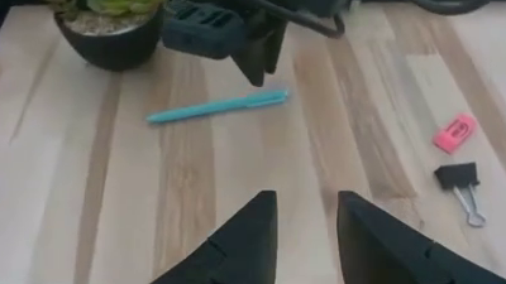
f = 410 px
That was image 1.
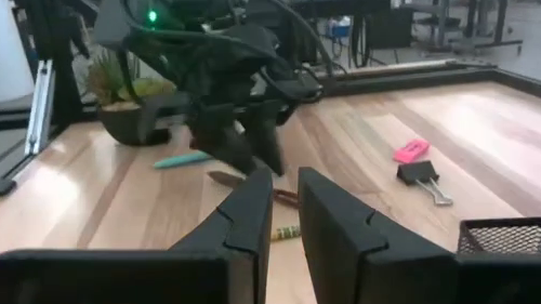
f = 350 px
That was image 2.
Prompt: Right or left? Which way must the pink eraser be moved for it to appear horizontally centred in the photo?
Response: left

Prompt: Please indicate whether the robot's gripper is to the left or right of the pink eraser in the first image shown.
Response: left

